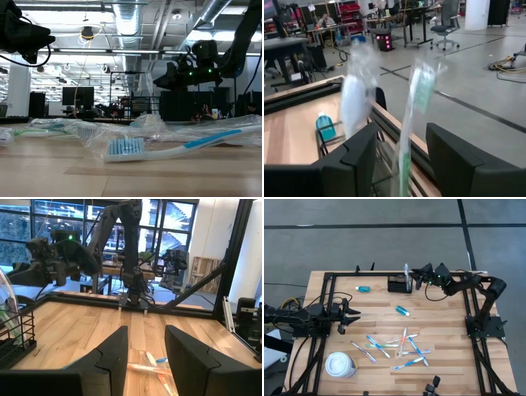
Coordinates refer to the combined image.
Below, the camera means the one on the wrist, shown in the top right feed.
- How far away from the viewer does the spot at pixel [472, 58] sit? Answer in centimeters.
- I'd estimate 342 cm.
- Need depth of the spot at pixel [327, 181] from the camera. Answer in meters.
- It's 0.04 m away.
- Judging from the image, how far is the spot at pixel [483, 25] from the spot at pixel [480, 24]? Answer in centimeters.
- About 10 cm.
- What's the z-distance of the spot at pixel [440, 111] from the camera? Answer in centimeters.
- Depth: 198 cm.
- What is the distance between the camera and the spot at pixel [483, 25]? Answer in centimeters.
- Roughly 524 cm from the viewpoint.
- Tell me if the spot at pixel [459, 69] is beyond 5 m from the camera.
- No
